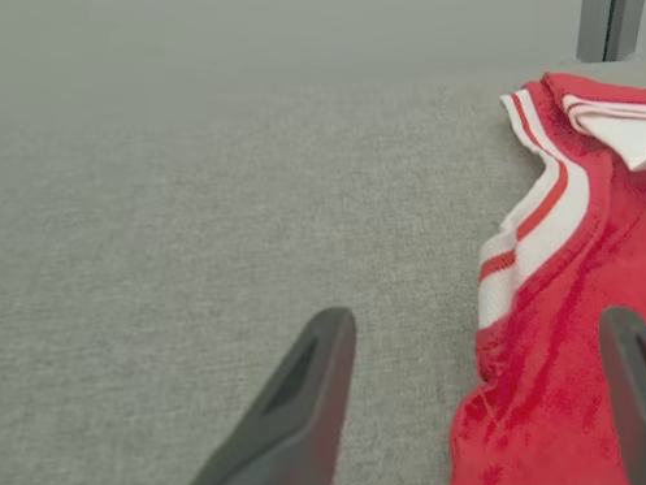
| estimated depth of the point at (209, 351) | 18.1 centimetres |
| relative depth the point at (94, 213) wrt the point at (371, 242) | 4.3 centimetres |
| the point at (449, 462) depth from viewpoint | 13.9 centimetres |
| nearer the camera, the point at (321, 31) or the point at (478, 189) | The point at (478, 189) |
| distance the point at (94, 213) to the point at (449, 462) | 16.4 centimetres |
| camera range to the point at (285, 193) | 24.1 centimetres |
